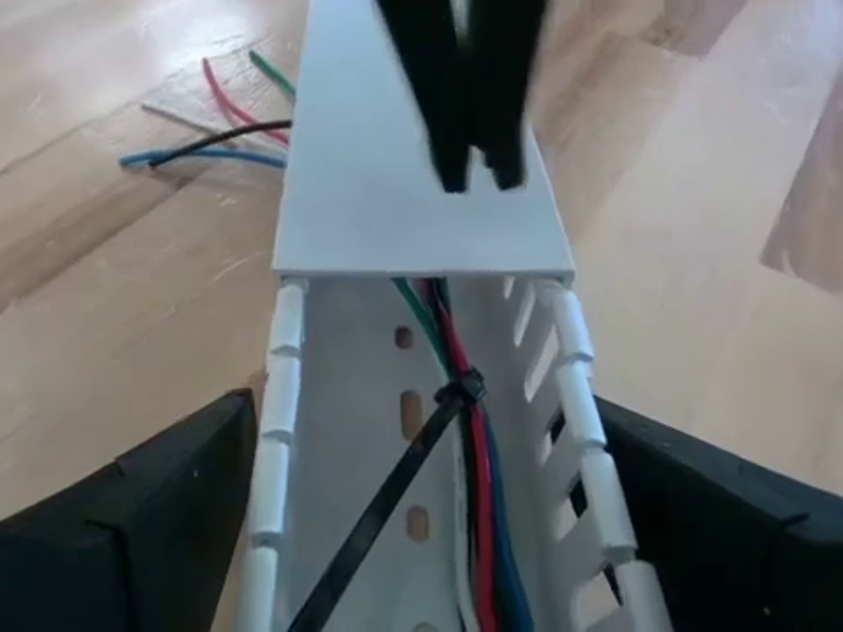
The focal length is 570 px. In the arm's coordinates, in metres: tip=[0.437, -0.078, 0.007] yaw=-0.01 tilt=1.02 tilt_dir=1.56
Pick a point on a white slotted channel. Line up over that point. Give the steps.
White slotted channel: pixel (355, 441)
Going straight down, the gripper lands at: (411, 452)
Error right in the picture ≈ -0.012 m
Error up in the picture ≈ 0.003 m
Picture right, in the arm's axes = (cos(yaw), sin(yaw)) = (cos(-0.01), sin(-0.01)) = (1.000, -0.010)
Picture up, in the arm's axes = (-sin(yaw), cos(yaw)) = (0.010, 1.000)
Move = error right × picture right + error up × picture up = -0.012 × (1.000, -0.010) + 0.003 × (0.010, 1.000) = (-0.012, 0.003) m
New position = tip + move = (0.437, -0.078) + (-0.012, 0.003) = (0.425, -0.075) m
Length of the move = √((-0.012)² + 0.003²) = 0.012 m
Already lined up (within 0.02 m)? 0.012 < 0.02, so yes
